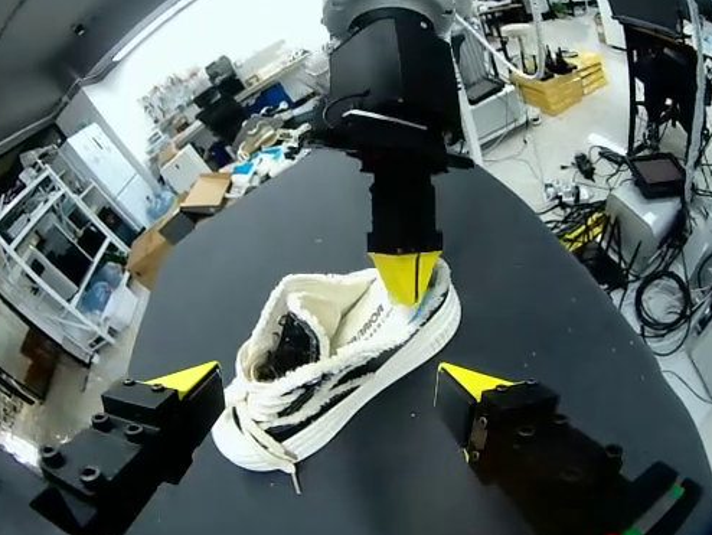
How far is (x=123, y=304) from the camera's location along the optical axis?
7.683ft

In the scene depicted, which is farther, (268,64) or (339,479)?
(268,64)

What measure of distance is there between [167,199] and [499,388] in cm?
393.0

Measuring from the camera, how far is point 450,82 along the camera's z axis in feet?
0.529

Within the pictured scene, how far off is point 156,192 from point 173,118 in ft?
4.248

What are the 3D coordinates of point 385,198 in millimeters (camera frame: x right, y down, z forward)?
(18, -42, 182)

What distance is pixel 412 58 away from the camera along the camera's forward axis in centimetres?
14.3

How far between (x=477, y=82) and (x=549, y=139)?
1.817ft

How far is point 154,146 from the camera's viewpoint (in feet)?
12.088

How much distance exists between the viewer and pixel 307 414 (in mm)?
204

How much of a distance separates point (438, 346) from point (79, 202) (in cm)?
393.7

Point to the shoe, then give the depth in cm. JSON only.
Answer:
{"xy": [329, 362], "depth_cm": 17.4}

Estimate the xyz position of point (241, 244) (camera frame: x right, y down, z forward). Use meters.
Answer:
(-0.207, -0.042, 0.524)

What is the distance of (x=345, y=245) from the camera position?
1.284 feet

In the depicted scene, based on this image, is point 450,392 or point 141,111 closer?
point 450,392

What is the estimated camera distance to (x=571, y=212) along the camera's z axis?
1.087m

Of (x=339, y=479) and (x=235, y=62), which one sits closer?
(x=339, y=479)

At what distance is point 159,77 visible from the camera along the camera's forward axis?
128.02 inches
